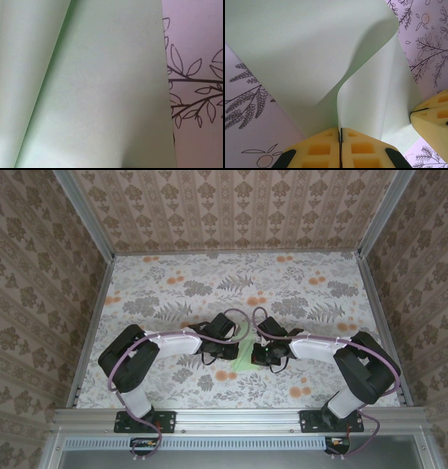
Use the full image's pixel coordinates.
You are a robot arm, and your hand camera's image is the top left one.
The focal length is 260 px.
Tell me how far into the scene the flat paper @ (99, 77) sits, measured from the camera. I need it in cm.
About 8.4 centimetres
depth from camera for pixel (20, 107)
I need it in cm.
About 9.6 centimetres
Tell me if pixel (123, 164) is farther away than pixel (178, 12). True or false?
True
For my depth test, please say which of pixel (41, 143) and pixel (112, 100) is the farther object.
Pixel (41, 143)
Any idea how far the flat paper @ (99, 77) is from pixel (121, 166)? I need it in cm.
About 3.4 centimetres
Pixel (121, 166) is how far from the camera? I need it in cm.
About 9.3 centimetres
